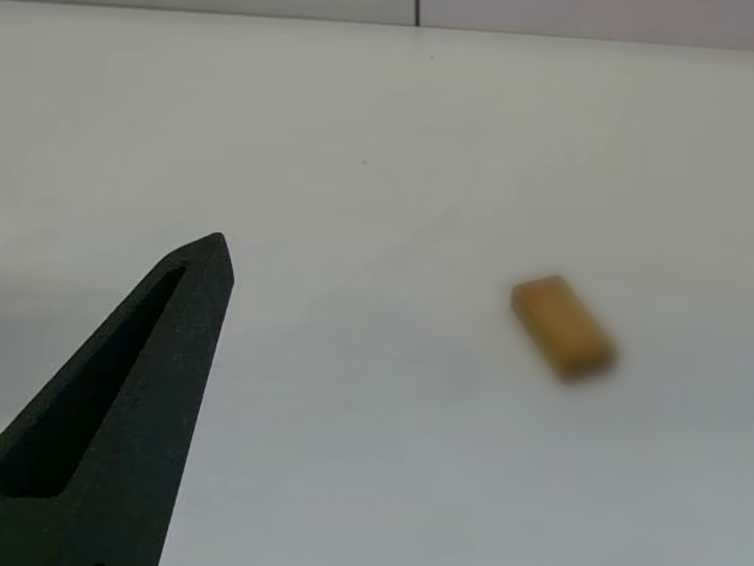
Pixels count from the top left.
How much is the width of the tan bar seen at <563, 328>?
~3.2 centimetres
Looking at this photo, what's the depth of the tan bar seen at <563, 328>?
~36.9 centimetres
